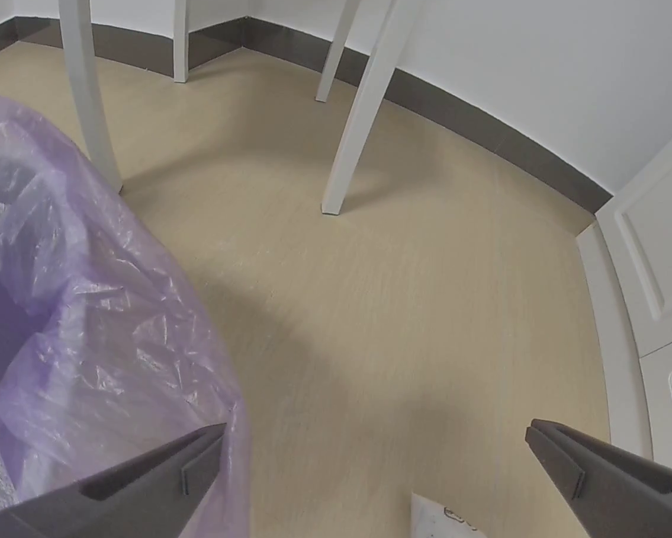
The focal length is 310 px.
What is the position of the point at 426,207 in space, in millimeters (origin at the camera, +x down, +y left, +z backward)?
(-117, -168, -552)

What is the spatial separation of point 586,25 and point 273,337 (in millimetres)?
905

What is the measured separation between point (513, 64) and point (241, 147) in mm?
665

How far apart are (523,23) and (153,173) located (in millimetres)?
824

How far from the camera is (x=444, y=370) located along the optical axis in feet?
1.224

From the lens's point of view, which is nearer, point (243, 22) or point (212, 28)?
point (212, 28)

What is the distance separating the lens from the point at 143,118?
1.667 ft

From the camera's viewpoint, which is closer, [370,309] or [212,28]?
[370,309]

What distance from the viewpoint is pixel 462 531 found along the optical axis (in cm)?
21.6

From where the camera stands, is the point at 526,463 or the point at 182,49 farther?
the point at 182,49

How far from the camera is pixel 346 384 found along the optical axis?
336 millimetres

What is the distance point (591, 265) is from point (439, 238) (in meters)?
0.418

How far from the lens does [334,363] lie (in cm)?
34.8

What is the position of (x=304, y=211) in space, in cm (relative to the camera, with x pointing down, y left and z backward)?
(-8.7, 4.9, -46.9)

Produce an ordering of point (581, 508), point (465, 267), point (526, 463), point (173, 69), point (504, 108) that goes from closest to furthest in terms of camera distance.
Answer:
point (581, 508) → point (526, 463) → point (465, 267) → point (173, 69) → point (504, 108)

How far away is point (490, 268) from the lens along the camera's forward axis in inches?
19.80

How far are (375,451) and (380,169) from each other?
0.485 m

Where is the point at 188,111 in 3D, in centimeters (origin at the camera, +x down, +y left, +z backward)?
(-30.6, 29.7, -54.6)

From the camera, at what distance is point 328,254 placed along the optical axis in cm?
43.5

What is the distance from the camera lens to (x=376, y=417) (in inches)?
12.66

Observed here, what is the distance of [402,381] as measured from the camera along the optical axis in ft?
1.156

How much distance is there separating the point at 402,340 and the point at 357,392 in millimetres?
93

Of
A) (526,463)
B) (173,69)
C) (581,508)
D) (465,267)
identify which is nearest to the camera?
(581,508)
